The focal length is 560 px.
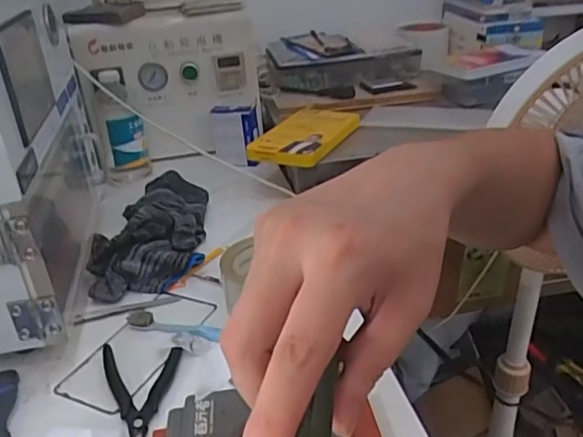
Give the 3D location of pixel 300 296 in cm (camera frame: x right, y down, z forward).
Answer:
(0.3, 2.9, 20.9)

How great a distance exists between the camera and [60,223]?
0.71m

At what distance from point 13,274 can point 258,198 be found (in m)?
0.39

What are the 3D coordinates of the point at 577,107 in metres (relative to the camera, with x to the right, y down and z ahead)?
(0.287, -0.112, 0.562)

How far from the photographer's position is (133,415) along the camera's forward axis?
44.6 centimetres

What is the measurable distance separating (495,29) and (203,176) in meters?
0.59

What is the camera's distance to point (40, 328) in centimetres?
49.0

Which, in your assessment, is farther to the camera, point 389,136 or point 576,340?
point 576,340

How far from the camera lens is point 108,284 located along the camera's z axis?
0.59 metres

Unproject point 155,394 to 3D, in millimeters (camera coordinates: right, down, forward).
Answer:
(-112, 145, 464)

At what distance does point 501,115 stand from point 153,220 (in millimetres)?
402

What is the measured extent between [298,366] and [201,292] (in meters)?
0.41

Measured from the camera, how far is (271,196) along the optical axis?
80.6 centimetres

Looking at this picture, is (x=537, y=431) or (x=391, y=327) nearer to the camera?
(x=391, y=327)

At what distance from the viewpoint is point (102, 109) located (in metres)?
0.86

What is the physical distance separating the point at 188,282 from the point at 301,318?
0.43 metres

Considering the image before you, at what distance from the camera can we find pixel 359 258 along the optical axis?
0.21 metres

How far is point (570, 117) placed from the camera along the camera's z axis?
567 millimetres

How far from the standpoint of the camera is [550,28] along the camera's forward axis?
1096 millimetres

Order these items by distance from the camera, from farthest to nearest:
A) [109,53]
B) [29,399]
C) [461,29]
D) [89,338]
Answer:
1. [461,29]
2. [109,53]
3. [89,338]
4. [29,399]

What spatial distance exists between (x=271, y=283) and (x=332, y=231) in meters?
0.03

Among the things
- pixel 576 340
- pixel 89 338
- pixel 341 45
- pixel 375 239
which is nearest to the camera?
pixel 375 239

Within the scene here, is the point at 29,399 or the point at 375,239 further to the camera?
the point at 29,399
